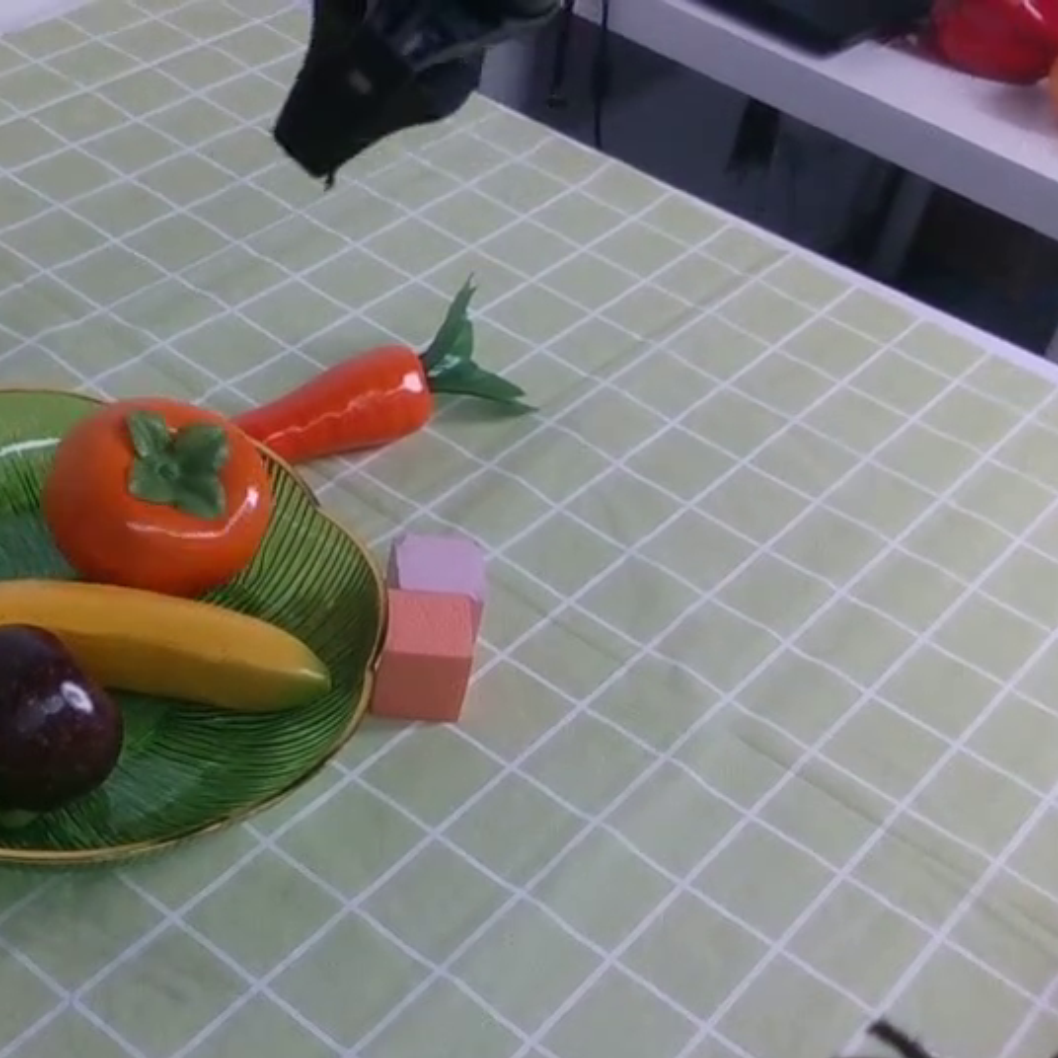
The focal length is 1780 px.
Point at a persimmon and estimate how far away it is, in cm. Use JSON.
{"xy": [158, 500], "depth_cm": 66.4}
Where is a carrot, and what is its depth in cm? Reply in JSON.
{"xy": [360, 407], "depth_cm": 77.4}
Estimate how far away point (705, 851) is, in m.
0.667
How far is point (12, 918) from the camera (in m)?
0.597
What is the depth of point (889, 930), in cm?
65.2
